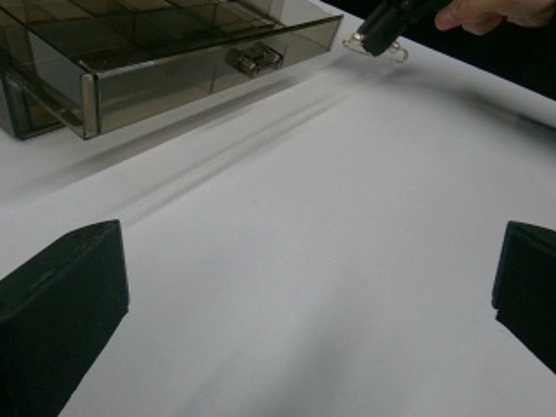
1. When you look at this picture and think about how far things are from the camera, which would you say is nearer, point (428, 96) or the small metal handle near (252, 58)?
The small metal handle near (252, 58).
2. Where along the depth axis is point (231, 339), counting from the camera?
Depth: 6.0 inches.
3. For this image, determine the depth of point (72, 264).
I'd say 2.7 inches.
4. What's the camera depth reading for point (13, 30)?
6.5 inches.
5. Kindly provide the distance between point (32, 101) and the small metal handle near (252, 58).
About 4.9 inches apart.
